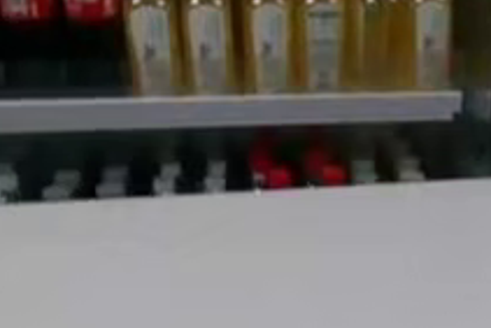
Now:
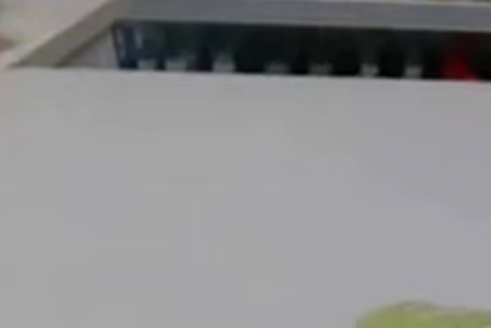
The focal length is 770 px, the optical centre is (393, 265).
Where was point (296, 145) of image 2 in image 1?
[117, 283]
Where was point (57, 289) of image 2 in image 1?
out of view
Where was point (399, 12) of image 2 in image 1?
[197, 110]
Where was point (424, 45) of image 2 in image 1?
[226, 141]
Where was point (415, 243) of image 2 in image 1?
out of view
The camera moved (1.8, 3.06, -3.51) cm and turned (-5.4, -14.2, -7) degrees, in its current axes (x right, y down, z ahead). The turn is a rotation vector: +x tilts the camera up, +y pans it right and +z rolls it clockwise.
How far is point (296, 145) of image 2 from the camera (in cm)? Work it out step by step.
Match in image 1: (117, 283)
Lens distortion: small
Without the rotation = (117, 283) rotated by (5.4, 14.2, 7) degrees = (322, 190)
Shift in y = 190 − 145 = 45 px
Pixels from centre = 190 − 265 = -75 px
Depth = (focal length × move down − pixels from centre × move ahead) / shift = (770 × 3.06 − (-75) × (-3.51)) / 45 = (2356.2 − 263.25) / 45 = 2092.95 / 45 = 46.5 cm
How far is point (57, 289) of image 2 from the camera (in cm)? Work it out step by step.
Match in image 1: out of view, so can't triangulate
Estimated depth ≈ 33.9 cm
